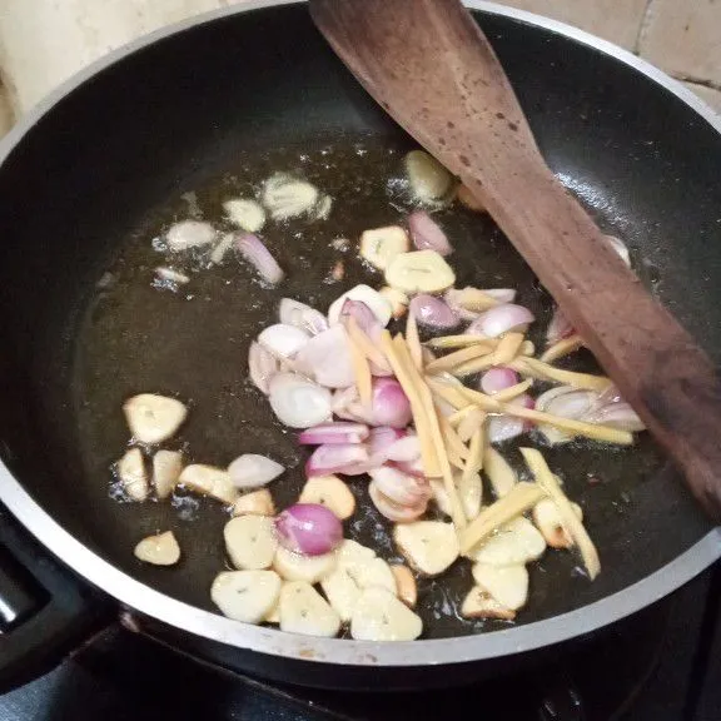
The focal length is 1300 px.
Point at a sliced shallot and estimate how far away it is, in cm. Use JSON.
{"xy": [334, 434], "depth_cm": 38.0}
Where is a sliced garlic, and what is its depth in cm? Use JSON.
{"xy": [356, 576], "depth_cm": 36.1}
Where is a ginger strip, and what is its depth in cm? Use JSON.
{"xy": [433, 433], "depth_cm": 37.2}
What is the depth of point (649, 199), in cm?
45.7
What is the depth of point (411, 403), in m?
0.38
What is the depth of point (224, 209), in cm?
44.9
